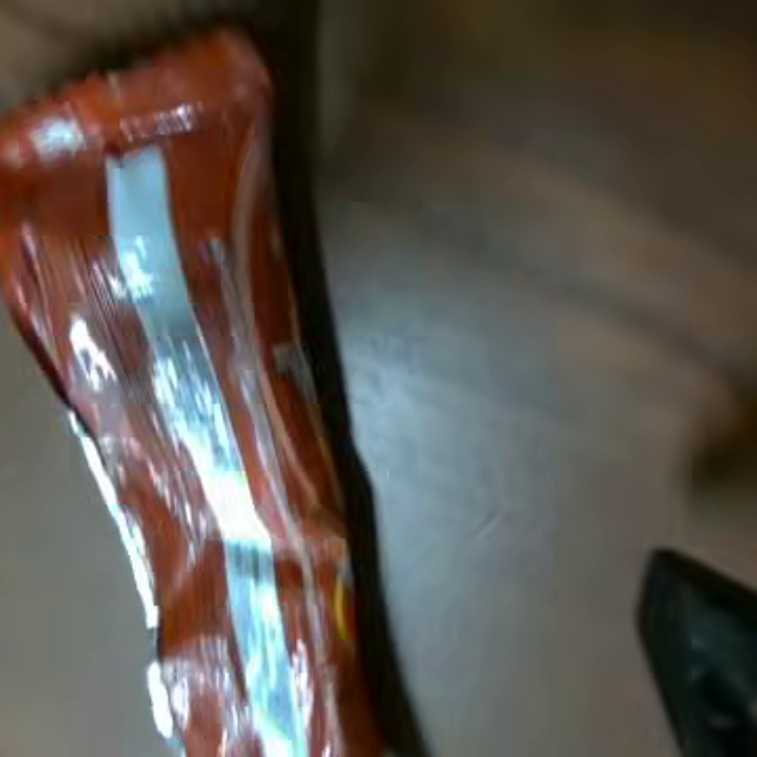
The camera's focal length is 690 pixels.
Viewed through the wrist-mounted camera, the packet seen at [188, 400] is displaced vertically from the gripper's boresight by twenty-six millimetres up.
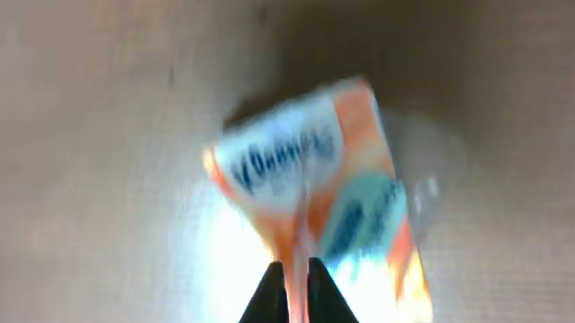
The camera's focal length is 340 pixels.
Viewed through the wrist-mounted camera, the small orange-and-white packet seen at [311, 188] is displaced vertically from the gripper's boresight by twenty-four millimetres up.
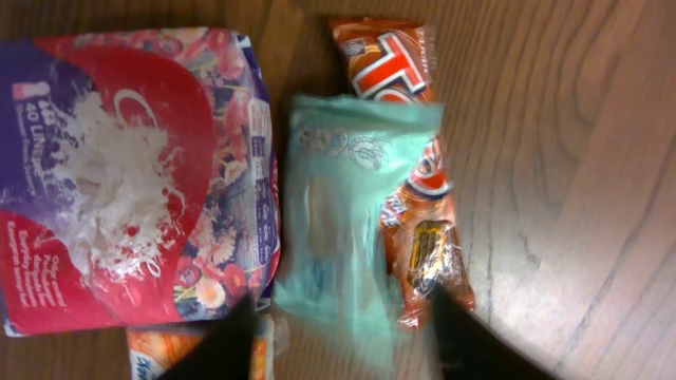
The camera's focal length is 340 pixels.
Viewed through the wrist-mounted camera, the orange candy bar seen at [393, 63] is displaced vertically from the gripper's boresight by fifty-seven millimetres up.
